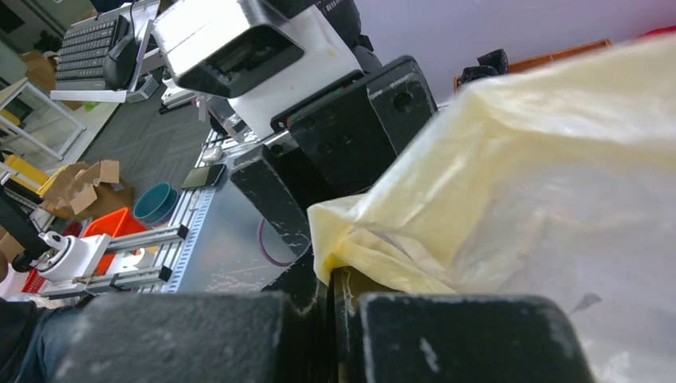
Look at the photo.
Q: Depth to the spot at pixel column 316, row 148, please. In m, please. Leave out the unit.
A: 0.159
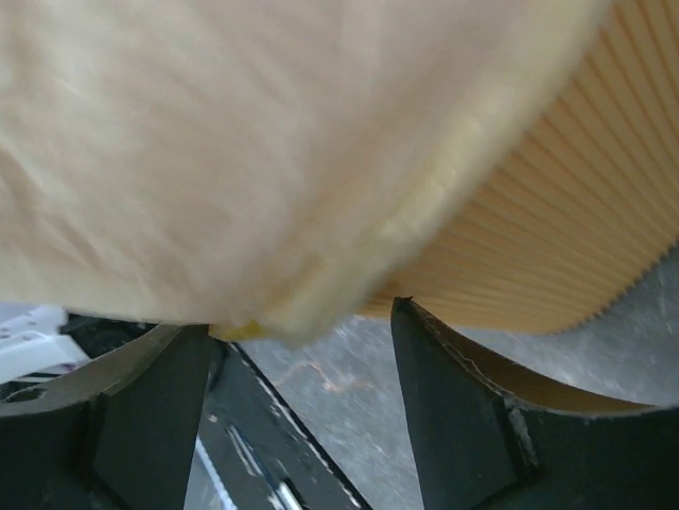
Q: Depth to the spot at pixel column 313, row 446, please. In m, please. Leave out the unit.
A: 0.383
